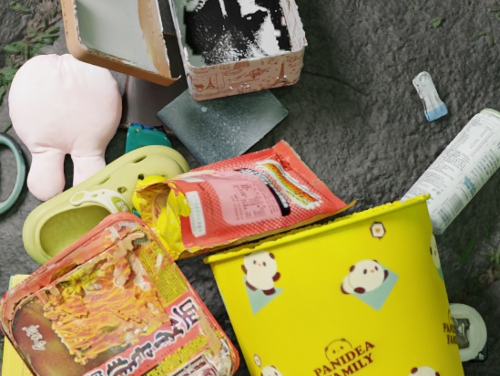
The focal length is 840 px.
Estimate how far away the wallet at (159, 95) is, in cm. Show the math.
Opposite edges: (168, 35), (170, 146)
True size ≈ 12.5 cm
Apparent size = √((170 − 168)² + (146 − 35)²) = 111 px
Distance = focal length × true size ÷ apparent size = 840 × 12.5 ÷ 111 = 94.6 cm
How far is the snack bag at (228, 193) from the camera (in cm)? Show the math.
Opposite edges: (148, 225), (320, 179)
True size ≈ 18.2 cm
Apparent size = √((320 − 148)² + (225 − 179)²) = 178 px
Distance = focal length × true size ÷ apparent size = 840 × 18.2 ÷ 178 = 85.9 cm
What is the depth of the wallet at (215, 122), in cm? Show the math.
Opposite edges: (158, 114), (287, 114)
True size ≈ 14.4 cm
Apparent size = 287 − 158 = 129 px
Distance = focal length × true size ÷ apparent size = 840 × 14.4 ÷ 129 = 93.8 cm
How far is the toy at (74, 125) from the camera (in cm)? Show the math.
Opposite edges: (46, 54), (46, 200)
True size ≈ 15.8 cm
Apparent size = 200 − 54 = 146 px
Distance = focal length × true size ÷ apparent size = 840 × 15.8 ÷ 146 = 90.9 cm
